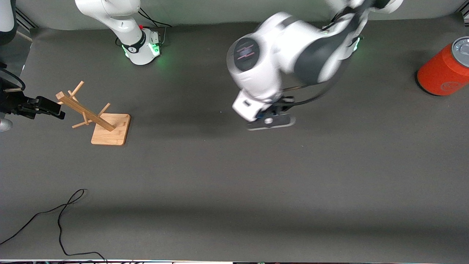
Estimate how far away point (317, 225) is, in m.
0.958
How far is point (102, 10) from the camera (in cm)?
94.3
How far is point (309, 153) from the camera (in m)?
1.062
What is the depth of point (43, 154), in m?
1.122
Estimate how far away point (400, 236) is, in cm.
92.9
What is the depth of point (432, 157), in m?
1.031
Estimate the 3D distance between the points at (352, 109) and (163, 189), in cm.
93.7
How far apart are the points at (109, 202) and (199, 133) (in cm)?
48.1
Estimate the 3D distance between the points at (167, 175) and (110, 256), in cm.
37.5
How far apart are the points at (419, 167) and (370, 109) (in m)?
0.316
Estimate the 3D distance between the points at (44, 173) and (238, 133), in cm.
90.0
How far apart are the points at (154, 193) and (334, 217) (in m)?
0.755
